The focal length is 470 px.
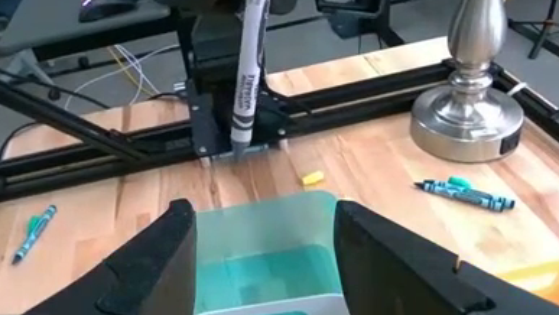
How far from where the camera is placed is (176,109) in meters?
0.737

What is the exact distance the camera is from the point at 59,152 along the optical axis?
643 mm

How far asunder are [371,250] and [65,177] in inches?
23.82

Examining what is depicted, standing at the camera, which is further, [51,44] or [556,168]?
[51,44]

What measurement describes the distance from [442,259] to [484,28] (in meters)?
0.506

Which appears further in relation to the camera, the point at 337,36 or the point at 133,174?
the point at 337,36

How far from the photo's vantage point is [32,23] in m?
0.952

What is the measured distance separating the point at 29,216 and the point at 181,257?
0.585 metres

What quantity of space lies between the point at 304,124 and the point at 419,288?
0.585 m

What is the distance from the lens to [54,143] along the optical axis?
0.679m

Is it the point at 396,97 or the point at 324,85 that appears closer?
the point at 396,97

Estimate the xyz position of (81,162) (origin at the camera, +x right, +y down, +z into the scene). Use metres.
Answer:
(-0.277, 0.007, 0.630)

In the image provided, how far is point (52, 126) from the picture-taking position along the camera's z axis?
560 millimetres

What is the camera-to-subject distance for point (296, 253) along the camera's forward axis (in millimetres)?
493

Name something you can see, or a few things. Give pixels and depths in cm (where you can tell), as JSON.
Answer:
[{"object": "grey crayon", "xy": [252, 41]}, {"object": "green tray", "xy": [266, 259], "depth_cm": 49.2}]

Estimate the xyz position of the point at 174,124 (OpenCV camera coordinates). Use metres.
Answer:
(-0.154, -0.048, 0.670)

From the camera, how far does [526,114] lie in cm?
63.5

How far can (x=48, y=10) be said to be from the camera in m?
1.001
